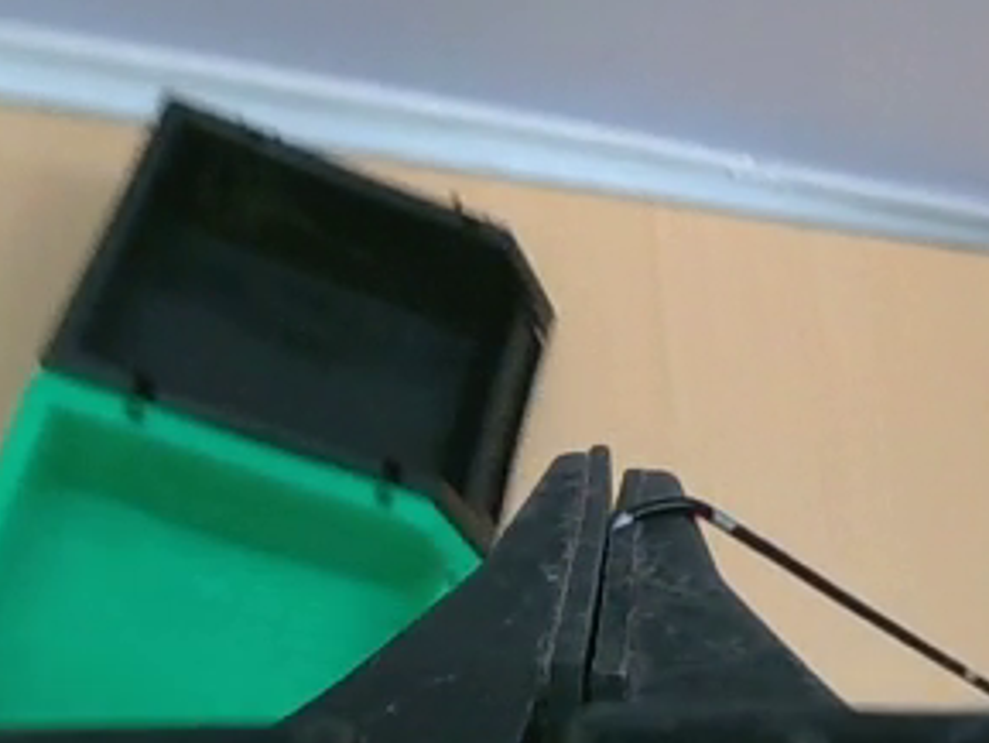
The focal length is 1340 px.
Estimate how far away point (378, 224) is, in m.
0.537
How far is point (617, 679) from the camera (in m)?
0.085
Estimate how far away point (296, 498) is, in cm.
48.5
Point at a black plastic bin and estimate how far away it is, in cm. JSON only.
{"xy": [268, 292], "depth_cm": 57.5}
